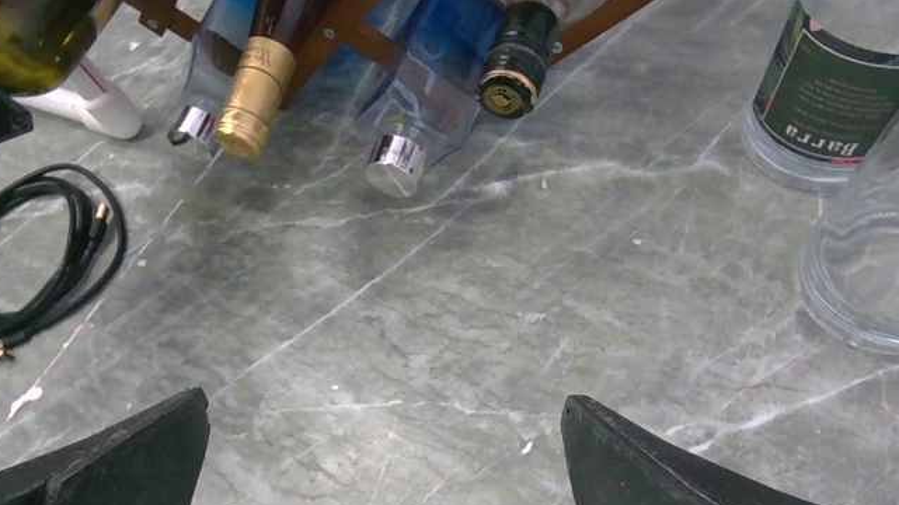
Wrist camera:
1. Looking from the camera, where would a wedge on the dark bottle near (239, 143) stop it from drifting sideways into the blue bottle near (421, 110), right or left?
right
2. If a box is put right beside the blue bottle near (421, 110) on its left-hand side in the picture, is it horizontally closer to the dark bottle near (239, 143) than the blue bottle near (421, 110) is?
yes
